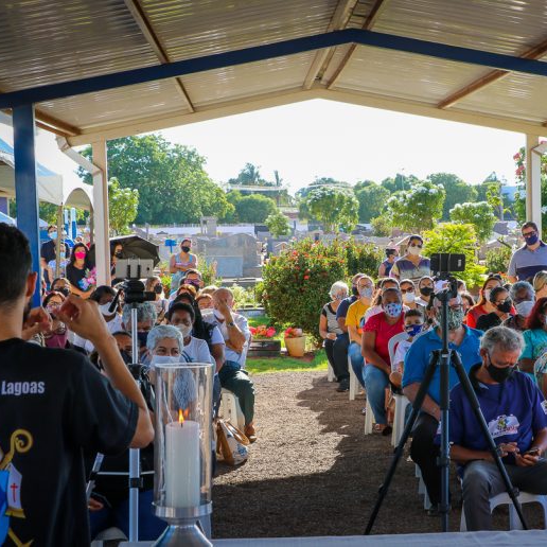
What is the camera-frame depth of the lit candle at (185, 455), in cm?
158.3
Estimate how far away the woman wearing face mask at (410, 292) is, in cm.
976.6
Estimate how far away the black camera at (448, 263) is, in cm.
490.6
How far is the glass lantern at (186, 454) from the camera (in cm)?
160.2
